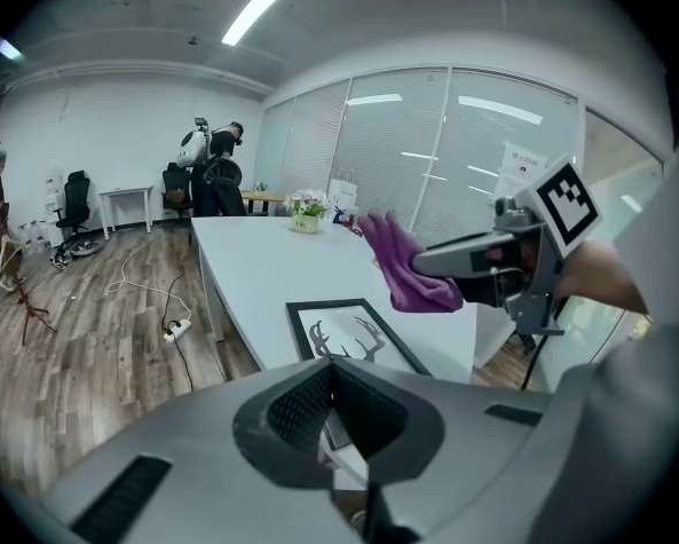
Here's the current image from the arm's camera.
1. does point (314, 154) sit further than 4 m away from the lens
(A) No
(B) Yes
(A)
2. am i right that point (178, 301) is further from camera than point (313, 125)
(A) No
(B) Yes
(A)
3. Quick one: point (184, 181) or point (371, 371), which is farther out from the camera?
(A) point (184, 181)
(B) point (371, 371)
(A)
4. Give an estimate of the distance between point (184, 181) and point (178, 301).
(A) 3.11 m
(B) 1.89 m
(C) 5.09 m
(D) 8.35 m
(A)
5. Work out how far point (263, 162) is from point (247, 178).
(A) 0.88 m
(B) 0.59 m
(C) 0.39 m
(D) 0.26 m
(B)
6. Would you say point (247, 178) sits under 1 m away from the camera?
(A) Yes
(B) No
(B)
